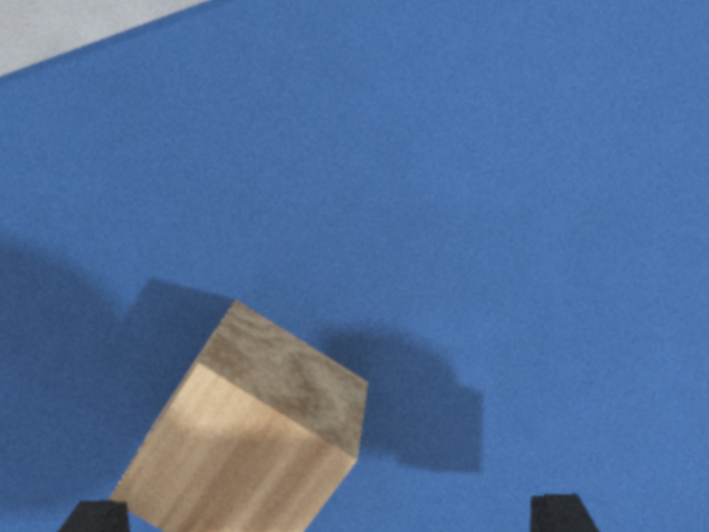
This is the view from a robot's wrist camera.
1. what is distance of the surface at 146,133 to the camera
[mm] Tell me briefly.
The estimated depth of the surface at 146,133 from the camera is 198mm.
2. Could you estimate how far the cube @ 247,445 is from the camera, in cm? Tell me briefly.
Seen from the camera, the cube @ 247,445 lies at a depth of 17.9cm.
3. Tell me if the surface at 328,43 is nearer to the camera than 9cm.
Nope
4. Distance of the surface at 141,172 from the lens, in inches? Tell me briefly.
Measured from the camera, the surface at 141,172 is 7.9in away.
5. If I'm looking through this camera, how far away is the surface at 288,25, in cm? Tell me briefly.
From the viewpoint of this photo, the surface at 288,25 is 18.9cm away.
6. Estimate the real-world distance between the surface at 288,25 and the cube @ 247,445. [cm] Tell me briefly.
The actual distance between the surface at 288,25 and the cube @ 247,445 is close to 8.3cm.
